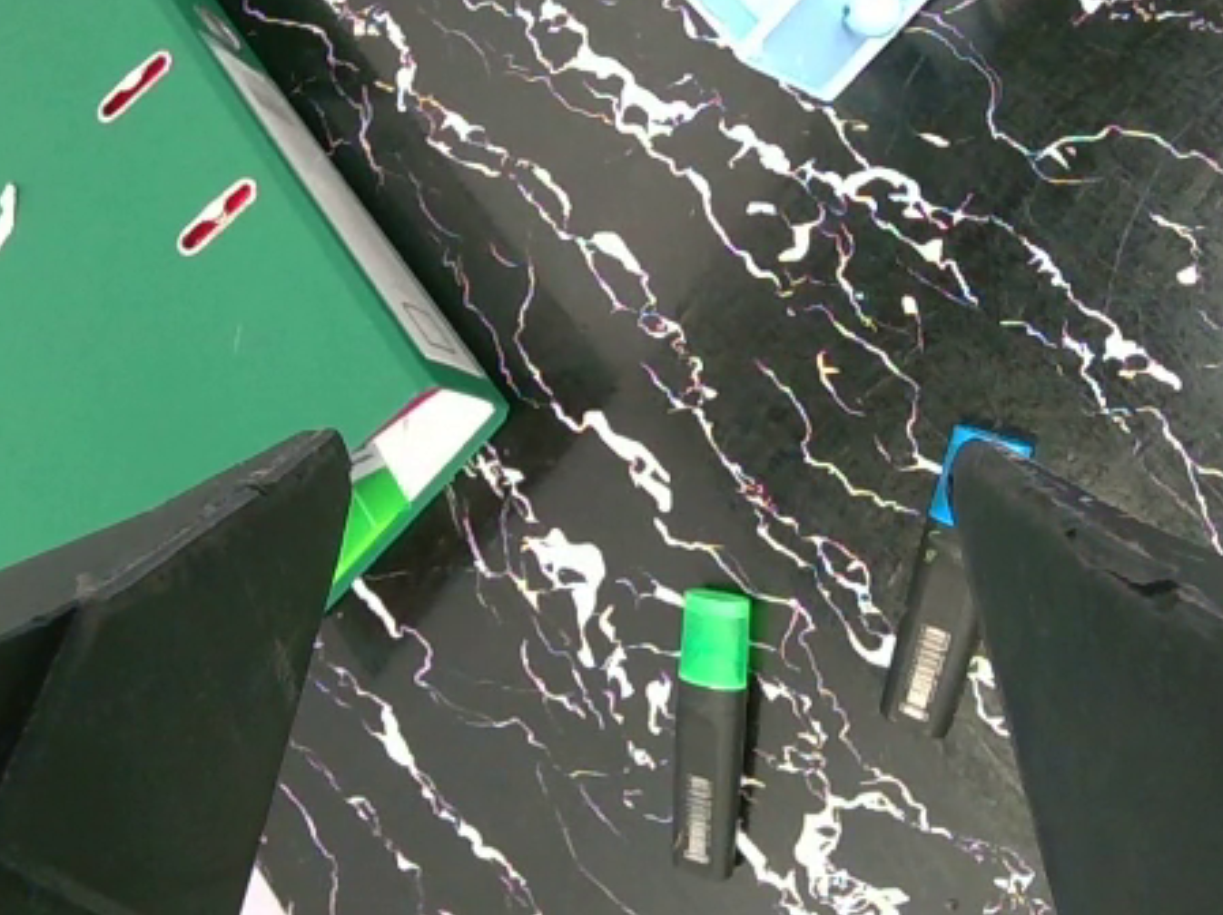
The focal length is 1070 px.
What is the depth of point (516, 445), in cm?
45.2
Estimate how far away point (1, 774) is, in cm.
7.2
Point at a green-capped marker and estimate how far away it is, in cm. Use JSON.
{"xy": [717, 616], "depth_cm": 39.1}
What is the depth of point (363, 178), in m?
0.497
